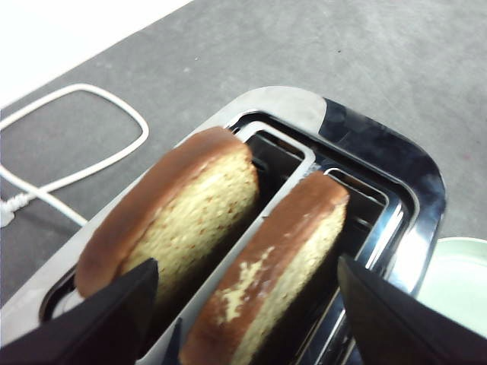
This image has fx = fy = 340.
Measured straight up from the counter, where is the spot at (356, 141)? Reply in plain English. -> Its height is 0.186 m.
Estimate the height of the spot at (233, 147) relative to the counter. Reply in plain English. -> Its height is 0.221 m.
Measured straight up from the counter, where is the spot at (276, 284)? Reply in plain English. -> It's 0.223 m up.
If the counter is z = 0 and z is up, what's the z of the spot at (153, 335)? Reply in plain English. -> Its height is 0.176 m.
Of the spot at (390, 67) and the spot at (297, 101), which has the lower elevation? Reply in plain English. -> It's the spot at (390, 67).
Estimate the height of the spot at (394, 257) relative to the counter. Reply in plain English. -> Its height is 0.185 m.
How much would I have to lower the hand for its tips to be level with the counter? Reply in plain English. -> I'd estimate 0.228 m.
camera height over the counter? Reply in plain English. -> It's 0.346 m up.
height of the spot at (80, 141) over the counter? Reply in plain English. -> It's 0.000 m up.
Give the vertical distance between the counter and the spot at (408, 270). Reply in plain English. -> It's 0.184 m up.
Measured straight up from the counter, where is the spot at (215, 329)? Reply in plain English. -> Its height is 0.219 m.
